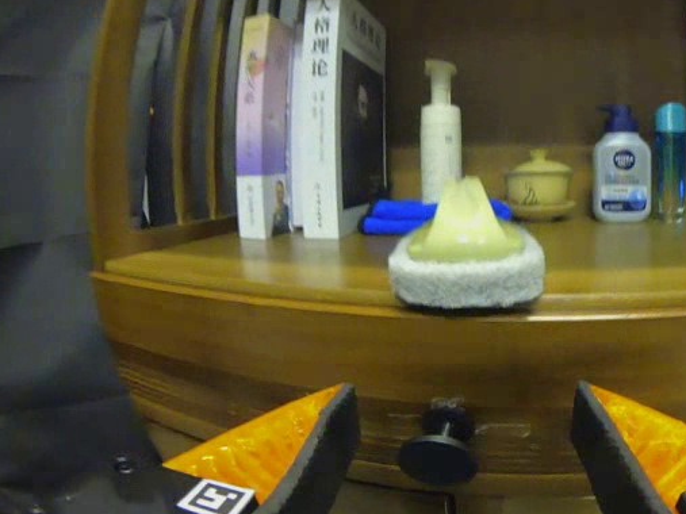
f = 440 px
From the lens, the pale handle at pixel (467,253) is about 0.183 m away.
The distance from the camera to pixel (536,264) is 0.179 m.
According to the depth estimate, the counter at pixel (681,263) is 0.213 m from the camera.
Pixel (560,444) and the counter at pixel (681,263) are 0.148 m apart.
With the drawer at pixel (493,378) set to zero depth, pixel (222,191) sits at 0.263 m.
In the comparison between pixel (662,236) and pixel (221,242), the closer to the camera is pixel (662,236).
